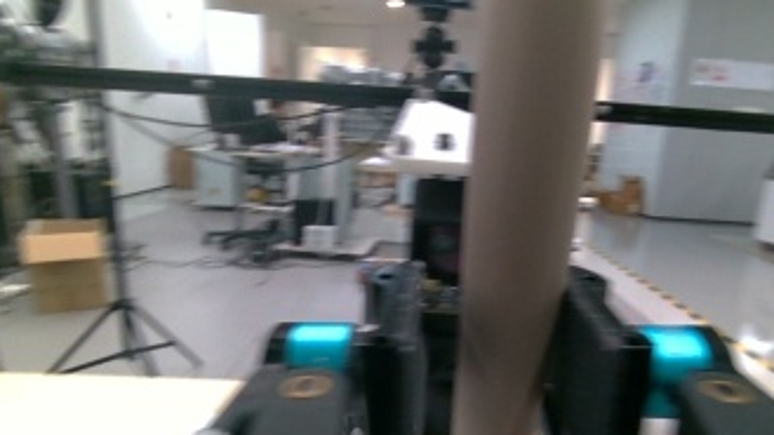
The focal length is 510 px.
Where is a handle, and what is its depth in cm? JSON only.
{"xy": [525, 236], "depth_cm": 8.2}
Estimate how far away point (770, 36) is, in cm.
462.5
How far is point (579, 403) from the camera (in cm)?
8.3
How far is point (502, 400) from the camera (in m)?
0.094
